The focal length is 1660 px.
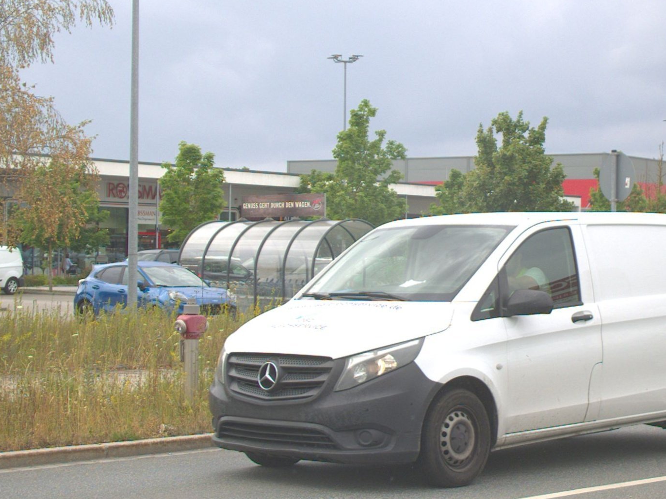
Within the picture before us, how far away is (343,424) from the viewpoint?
11113 millimetres

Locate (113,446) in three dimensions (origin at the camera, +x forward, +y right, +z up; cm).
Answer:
(1248, -164, -147)

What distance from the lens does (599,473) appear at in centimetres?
1171

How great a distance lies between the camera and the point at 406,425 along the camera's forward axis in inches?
428

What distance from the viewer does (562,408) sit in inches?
454

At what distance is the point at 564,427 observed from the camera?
11590 mm

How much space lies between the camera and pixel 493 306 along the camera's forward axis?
1138cm

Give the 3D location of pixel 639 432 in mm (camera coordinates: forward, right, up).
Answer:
(12224, 2266, -1349)

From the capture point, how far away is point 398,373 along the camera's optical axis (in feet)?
35.8

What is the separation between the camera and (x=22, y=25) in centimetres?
2093

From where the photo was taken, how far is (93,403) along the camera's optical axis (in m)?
14.8

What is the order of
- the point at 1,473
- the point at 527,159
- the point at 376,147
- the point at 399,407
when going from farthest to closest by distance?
1. the point at 376,147
2. the point at 527,159
3. the point at 1,473
4. the point at 399,407

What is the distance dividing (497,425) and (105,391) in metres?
3.88

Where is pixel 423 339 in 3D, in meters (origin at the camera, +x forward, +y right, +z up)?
(10.99, 0.60, -0.60)

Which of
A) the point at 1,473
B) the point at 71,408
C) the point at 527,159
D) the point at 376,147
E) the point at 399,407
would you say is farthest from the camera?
the point at 376,147

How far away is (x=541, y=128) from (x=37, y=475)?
25.8 meters

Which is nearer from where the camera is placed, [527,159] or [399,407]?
[399,407]

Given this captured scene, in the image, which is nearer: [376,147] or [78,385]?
[78,385]

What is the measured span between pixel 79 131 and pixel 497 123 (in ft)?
54.2

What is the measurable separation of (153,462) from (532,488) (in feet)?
9.77

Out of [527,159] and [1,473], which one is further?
[527,159]

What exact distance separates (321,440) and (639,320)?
8.50ft

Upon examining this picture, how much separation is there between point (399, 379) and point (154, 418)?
11.1ft
